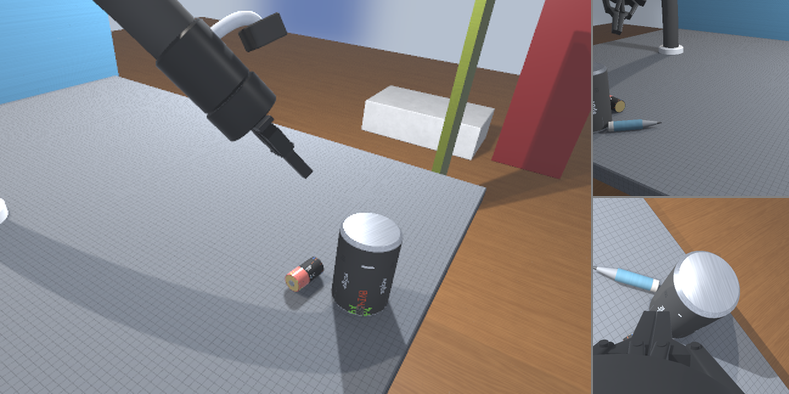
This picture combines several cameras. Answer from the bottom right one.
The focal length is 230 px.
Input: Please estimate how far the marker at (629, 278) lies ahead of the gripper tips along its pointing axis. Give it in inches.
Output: 6.3 inches
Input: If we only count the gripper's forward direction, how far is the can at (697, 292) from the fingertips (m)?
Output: 0.074 metres
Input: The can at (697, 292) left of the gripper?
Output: nope
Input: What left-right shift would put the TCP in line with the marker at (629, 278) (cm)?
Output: 4.8 centimetres left
